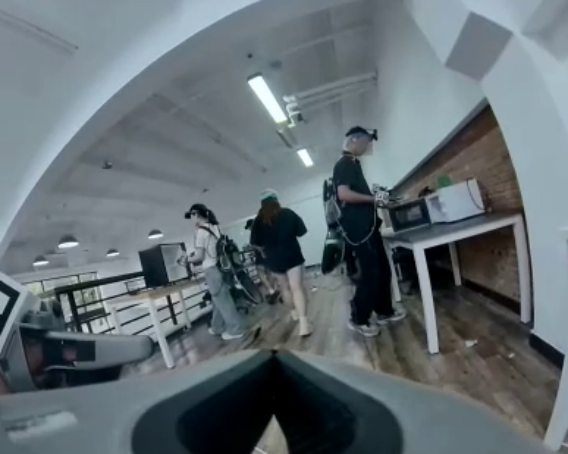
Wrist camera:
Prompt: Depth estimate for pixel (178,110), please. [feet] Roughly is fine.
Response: 10 ft

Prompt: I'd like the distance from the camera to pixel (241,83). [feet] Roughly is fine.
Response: 10 ft

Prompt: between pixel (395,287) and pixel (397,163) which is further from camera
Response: pixel (397,163)

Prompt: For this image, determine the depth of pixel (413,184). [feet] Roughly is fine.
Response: 10 ft

